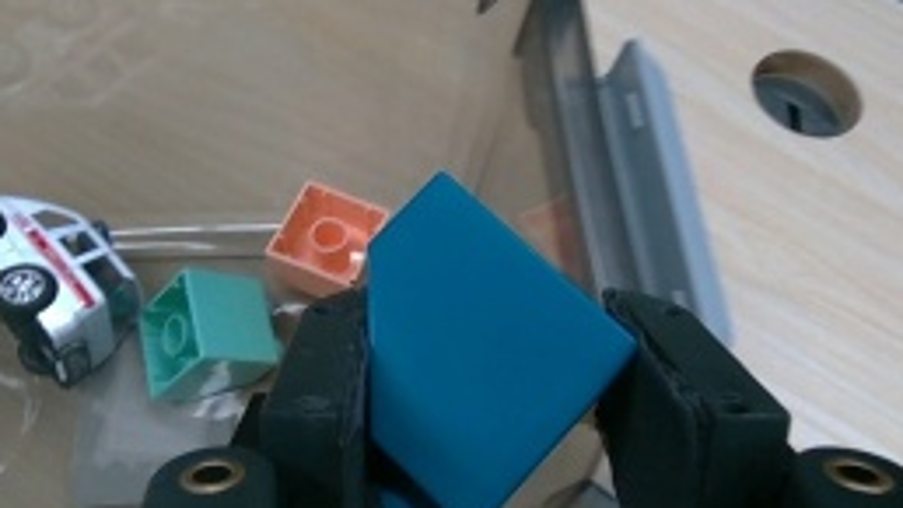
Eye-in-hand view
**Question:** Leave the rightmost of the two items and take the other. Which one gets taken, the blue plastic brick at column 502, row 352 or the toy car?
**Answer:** the toy car

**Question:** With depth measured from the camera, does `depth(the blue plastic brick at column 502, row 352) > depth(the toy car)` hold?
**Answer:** no

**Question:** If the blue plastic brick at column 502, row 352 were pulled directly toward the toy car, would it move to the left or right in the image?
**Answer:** left

